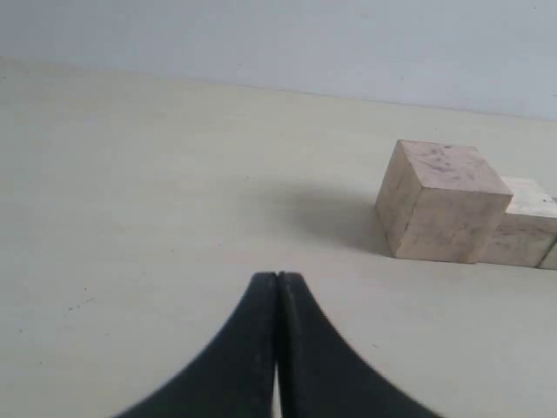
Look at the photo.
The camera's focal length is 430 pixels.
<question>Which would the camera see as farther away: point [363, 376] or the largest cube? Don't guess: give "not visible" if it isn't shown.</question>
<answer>Of point [363, 376] and the largest cube, the one with the larger depth is the largest cube.</answer>
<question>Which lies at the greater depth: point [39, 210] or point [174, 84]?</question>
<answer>From the camera's viewpoint, the farther of point [39, 210] and point [174, 84] is point [174, 84].</answer>
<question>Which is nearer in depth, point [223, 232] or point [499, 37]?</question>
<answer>Looking at point [223, 232] and point [499, 37], what sits nearer the lens is point [223, 232].</answer>
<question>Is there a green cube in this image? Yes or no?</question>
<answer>No.</answer>
